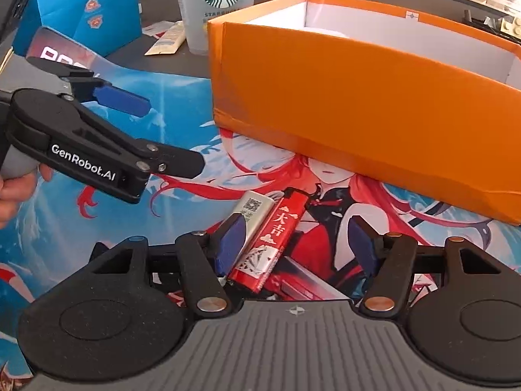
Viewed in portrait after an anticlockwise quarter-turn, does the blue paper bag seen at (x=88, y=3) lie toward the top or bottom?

bottom

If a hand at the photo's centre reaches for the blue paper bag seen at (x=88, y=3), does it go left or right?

left

